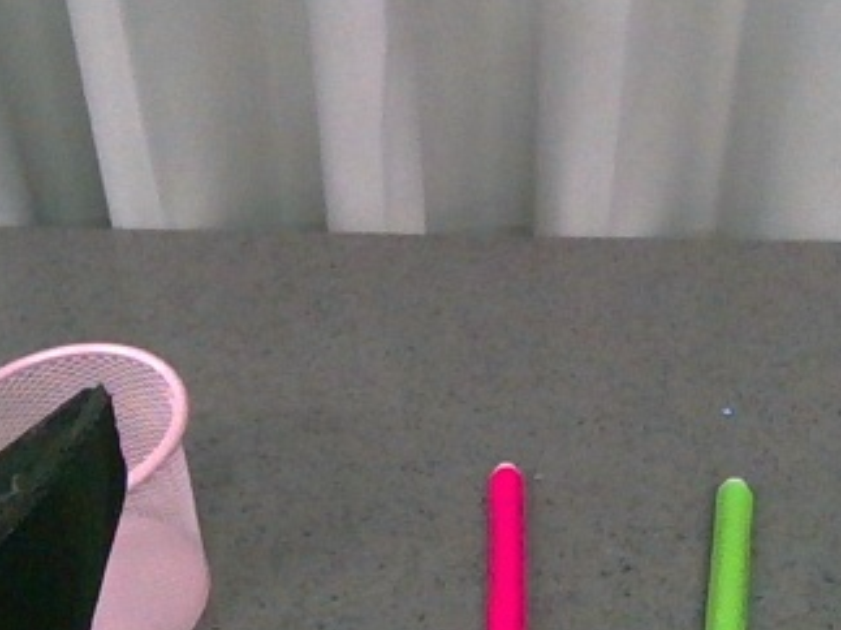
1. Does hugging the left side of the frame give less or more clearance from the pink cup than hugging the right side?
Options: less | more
less
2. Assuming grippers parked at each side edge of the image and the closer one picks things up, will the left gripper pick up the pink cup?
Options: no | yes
yes
